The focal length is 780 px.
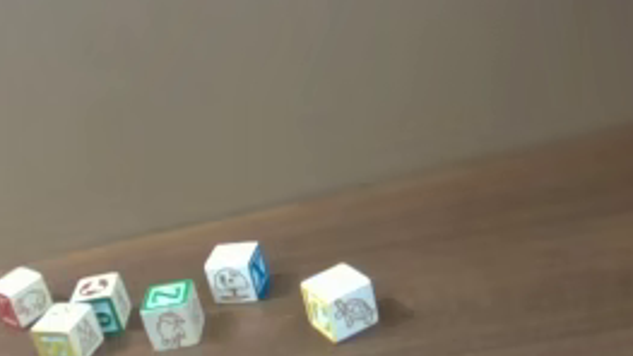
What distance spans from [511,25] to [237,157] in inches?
8.92

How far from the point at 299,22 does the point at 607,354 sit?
318 millimetres

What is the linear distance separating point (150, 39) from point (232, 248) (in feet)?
0.590

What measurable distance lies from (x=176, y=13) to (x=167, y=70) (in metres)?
0.044

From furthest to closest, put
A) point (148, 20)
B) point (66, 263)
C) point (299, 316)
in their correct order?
1. point (66, 263)
2. point (148, 20)
3. point (299, 316)

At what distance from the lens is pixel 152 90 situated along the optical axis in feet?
1.953

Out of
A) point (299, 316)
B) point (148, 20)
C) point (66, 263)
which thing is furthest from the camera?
point (66, 263)

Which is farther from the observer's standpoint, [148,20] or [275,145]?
[275,145]

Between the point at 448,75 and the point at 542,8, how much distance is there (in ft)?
0.261

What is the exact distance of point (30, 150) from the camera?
1.985 ft

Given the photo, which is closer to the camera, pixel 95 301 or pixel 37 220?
pixel 95 301

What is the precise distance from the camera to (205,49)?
0.587 metres

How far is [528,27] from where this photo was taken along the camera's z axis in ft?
1.985

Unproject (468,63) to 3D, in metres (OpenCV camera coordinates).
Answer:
(0.111, -0.085, 0.611)

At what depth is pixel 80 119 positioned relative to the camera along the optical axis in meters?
0.598

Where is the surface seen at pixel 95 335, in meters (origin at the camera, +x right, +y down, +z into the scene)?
(-0.142, 0.101, 0.481)

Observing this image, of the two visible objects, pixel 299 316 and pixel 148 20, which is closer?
pixel 299 316

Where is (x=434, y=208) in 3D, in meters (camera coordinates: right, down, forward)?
(0.082, 0.022, 0.577)

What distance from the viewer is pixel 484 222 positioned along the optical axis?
541mm

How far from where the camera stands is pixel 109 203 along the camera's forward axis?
0.628 meters

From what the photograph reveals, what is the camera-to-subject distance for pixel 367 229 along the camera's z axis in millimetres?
566

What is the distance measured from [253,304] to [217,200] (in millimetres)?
158

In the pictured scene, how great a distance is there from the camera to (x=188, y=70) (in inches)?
23.31
